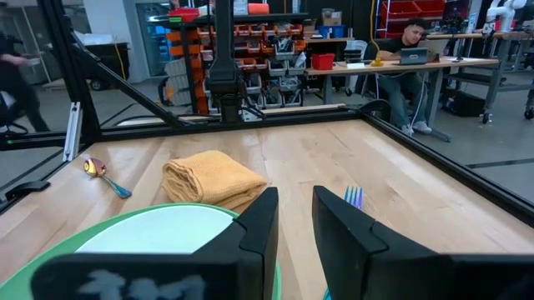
Operator: What would it take, sideways and vertically, for the arm to point at the green plate at pixel (17, 282)?
Robot: Left: 9.5 inches and down: 5.6 inches.
Operator: From the wrist camera, does the fork show up left or right of the gripper?
Robot: Right.
Operator: How far is the fork beyond where the jaws currently end, along the gripper axis?
Robot: 9.9 inches.
